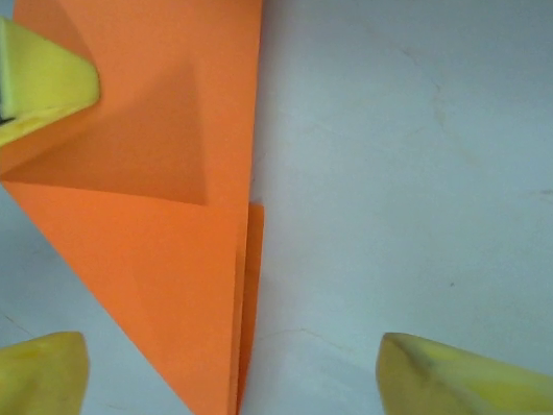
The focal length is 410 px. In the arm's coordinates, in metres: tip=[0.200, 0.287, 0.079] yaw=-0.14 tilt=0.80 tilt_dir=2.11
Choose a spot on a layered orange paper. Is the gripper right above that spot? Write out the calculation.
Layered orange paper: pixel (136, 184)
Going straight down, the gripper lands at: (332, 318)
Gap right in the picture ≈ -0.059 m
Gap up in the picture ≈ 0.049 m
Picture right, in the arm's axes = (cos(yaw), sin(yaw)) = (cos(-0.14), sin(-0.14)) = (0.990, -0.140)
Picture up, in the arm's axes = (-sin(yaw), cos(yaw)) = (0.140, 0.990)
Move = gap right × picture right + gap up × picture up = -0.059 × (0.990, -0.140) + 0.049 × (0.140, 0.990) = (-0.052, 0.057) m
New position = tip + move = (0.200, 0.287) + (-0.052, 0.057) = (0.148, 0.344) m
Distance to move = √((-0.052)² + 0.057²) = 0.077 m
Lined up (within 0.02 m)? 0.077 ≥ 0.02, so no
